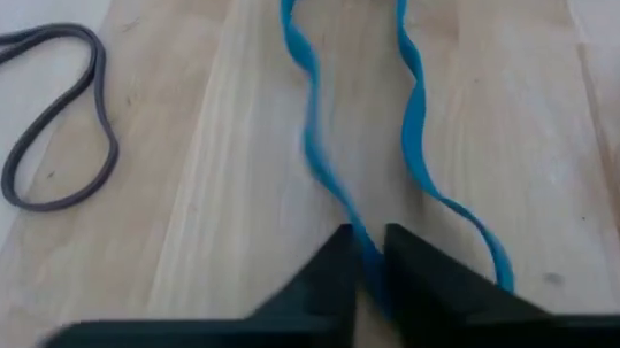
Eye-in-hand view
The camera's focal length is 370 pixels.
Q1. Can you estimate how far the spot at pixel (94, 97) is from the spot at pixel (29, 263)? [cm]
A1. It comes to 5.8 cm.

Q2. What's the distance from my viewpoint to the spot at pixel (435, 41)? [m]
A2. 0.141 m or so.

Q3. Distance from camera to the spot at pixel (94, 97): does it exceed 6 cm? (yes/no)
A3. yes

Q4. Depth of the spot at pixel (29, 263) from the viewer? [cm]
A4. About 11.3 cm from the camera.

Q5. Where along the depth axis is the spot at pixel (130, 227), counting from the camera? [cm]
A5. Somewhere near 11.6 cm.

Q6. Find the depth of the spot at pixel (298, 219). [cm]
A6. Around 11.6 cm.

